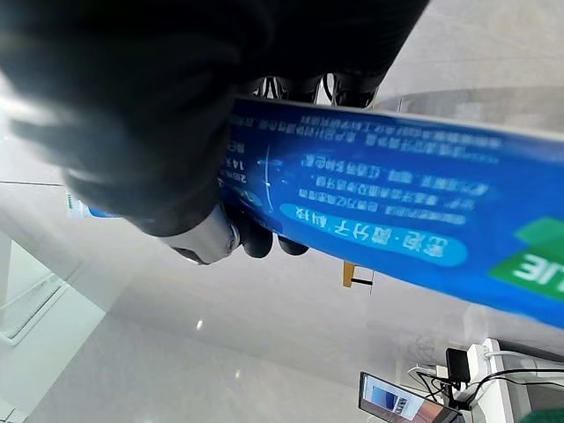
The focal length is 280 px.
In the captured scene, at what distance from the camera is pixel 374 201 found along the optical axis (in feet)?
0.270

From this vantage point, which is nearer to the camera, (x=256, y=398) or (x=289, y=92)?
(x=289, y=92)

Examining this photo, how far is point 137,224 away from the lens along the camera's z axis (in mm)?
80

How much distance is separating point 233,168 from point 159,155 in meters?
0.035

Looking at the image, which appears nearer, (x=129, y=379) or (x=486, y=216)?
(x=486, y=216)

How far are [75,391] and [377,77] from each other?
6.303 feet

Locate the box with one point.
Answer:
(369, 225)

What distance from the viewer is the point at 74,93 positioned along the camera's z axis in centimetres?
4.8

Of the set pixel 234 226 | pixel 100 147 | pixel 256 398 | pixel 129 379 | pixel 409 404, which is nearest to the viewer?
pixel 100 147

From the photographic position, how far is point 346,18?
0.073 meters

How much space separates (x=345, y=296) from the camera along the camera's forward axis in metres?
0.779

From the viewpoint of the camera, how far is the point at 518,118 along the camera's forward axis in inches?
13.14

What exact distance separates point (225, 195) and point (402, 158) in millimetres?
61

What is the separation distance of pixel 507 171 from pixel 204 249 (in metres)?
0.085

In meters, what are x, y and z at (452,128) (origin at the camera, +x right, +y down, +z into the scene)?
(0.045, -0.023, 0.068)

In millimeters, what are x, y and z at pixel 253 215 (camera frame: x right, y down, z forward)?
(-6, -3, 104)

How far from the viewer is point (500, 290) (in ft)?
0.227

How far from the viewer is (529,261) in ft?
0.209
